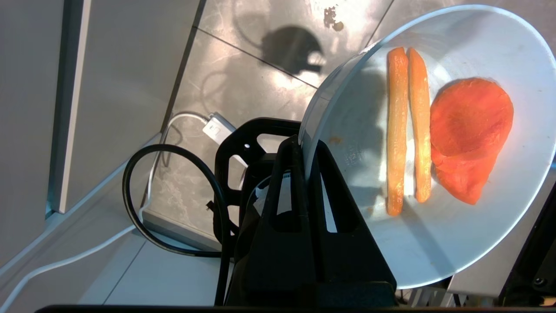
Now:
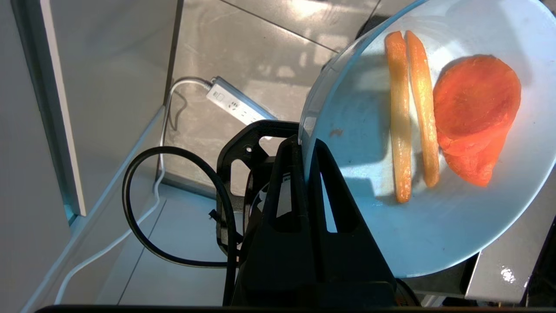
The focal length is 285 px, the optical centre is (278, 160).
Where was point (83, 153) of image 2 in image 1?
[79, 135]
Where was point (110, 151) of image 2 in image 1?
[103, 152]
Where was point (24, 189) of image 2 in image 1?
[17, 137]
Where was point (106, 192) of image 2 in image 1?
[89, 198]
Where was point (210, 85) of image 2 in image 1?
[207, 120]
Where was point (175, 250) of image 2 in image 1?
[148, 295]
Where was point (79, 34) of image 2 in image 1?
[106, 13]
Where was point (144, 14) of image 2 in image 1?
[160, 33]
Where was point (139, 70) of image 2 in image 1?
[146, 84]
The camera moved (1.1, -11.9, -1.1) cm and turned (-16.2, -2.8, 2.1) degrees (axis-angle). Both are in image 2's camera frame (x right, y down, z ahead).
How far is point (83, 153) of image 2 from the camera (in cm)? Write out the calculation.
In image 1: (79, 135)
Lens distortion: small
Corrected for the turn = (79, 135) rotated by (16.2, 2.8, -2.1) degrees = (85, 59)
Parallax in y = 59 - 153 = -94 px
Pixels from centre = 59 - 160 = -101 px
Depth = (focal length * move down - pixels from centre * move ahead) / parallax = (285 * (-11.9) - (-101) * (-1.1)) / (-94) = (-3391.5 - 111.1) / (-94) = -3502.6 / (-94) = 37.3 cm
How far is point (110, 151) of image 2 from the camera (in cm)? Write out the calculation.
In image 1: (103, 152)
Lens distortion: small
Corrected for the turn = (103, 152) rotated by (16.2, 2.8, -2.1) degrees = (113, 76)
Parallax in y = 76 - 151 = -75 px
Pixels from centre = 76 - 160 = -84 px
Depth = (focal length * move down - pixels from centre * move ahead) / parallax = (285 * (-11.9) - (-84) * (-1.1)) / (-75) = (-3391.5 - 92.4) / (-75) = -3483.9 / (-75) = 46.5 cm
